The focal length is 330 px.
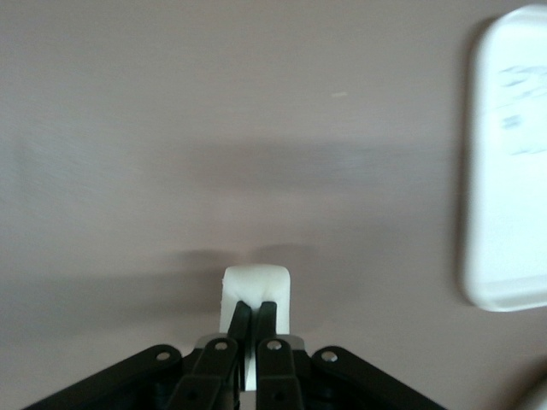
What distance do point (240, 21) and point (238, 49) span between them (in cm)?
1.6

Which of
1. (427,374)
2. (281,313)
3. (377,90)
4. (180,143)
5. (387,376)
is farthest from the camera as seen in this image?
(427,374)

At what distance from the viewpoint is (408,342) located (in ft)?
0.819

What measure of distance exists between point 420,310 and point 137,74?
0.249 m

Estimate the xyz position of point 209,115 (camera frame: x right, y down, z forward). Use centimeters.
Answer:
(-3.9, -5.5, 19.6)

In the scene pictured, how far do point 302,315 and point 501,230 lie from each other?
165mm

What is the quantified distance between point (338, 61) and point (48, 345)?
0.245 metres

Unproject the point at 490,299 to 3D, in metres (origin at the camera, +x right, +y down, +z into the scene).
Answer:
(0.167, 0.071, 0.256)

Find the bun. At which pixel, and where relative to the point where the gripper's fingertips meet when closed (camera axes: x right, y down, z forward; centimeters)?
(255,295), offset (0.0, -2.2, -0.9)

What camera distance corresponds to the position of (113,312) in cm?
19.6

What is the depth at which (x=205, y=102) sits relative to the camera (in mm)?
194

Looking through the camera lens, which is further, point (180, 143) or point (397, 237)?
point (397, 237)

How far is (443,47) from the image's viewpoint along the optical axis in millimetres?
226

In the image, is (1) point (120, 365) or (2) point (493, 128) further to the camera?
(2) point (493, 128)

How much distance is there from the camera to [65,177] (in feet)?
0.597

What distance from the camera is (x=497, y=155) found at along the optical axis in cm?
24.1

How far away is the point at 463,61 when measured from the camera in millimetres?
231

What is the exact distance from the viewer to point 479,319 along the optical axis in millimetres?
263
